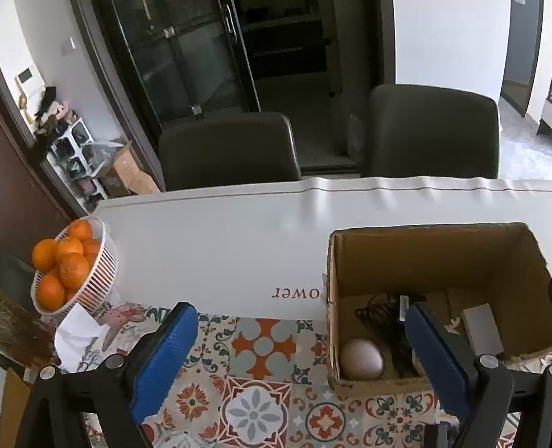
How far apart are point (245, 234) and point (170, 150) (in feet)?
1.138

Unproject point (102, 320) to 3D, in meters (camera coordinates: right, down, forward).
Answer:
(-0.278, 0.149, 0.352)

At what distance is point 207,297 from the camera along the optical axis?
1.410 ft

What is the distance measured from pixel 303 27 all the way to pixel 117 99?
2.145 meters

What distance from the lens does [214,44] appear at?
46.18 inches

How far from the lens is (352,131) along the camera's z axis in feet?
5.205

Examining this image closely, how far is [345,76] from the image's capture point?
1327 mm

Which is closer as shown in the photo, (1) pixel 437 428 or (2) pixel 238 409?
(1) pixel 437 428

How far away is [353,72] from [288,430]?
154.8 centimetres

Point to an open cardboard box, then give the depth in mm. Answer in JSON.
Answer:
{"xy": [438, 256], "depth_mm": 271}

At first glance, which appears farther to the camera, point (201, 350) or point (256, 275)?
point (256, 275)

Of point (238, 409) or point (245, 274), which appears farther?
point (245, 274)

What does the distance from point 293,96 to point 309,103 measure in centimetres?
28.5

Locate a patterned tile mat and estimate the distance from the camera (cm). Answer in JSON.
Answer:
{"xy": [260, 407], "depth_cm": 29.8}

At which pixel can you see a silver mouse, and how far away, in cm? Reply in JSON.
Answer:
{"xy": [362, 359], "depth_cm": 27.5}

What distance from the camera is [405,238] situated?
0.256m

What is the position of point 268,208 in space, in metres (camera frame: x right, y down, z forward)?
(-0.015, -0.031, 0.536)

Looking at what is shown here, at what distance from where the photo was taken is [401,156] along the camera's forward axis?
64.2 cm

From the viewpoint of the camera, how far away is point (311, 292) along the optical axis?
0.397 m

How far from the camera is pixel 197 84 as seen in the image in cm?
137.0
